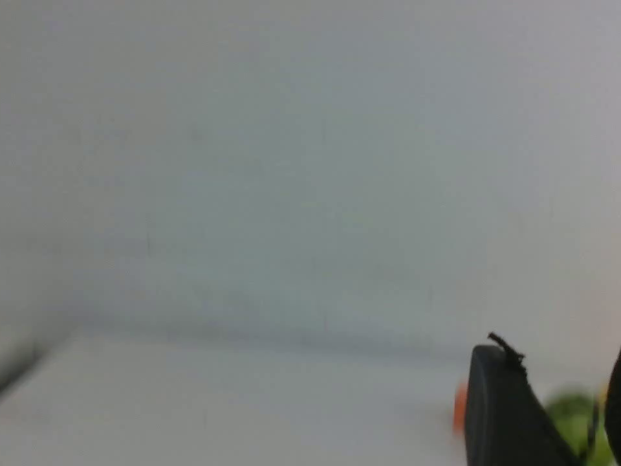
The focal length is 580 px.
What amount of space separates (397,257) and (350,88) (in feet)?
0.739

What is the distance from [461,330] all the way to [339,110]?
0.336 metres

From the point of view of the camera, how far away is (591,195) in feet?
2.411

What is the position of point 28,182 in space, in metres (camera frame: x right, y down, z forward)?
(-0.360, -0.065, 0.769)

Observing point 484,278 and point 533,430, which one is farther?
point 484,278

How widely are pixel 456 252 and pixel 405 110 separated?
0.198 m

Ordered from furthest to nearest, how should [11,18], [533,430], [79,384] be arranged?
[11,18]
[79,384]
[533,430]

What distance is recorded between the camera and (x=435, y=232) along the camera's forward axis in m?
0.759

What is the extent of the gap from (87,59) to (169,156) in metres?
0.148

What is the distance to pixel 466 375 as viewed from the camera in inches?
29.18

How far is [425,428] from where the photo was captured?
605 millimetres

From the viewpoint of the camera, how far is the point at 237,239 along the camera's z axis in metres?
0.775

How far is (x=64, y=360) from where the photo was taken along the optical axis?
69.3cm

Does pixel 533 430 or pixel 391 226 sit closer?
pixel 533 430

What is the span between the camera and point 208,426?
0.576 m

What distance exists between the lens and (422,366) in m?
0.752

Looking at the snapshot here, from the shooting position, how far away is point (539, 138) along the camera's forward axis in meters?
0.722

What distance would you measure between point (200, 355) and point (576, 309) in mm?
496

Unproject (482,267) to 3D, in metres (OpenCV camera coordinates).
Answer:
(0.229, 0.046, 0.766)

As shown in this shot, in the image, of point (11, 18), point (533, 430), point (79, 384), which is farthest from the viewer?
point (11, 18)

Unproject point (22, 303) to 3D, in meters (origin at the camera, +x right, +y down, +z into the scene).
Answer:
(-0.386, 0.096, 0.806)

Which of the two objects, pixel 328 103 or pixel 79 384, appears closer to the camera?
pixel 79 384

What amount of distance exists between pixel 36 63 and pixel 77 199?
170 mm
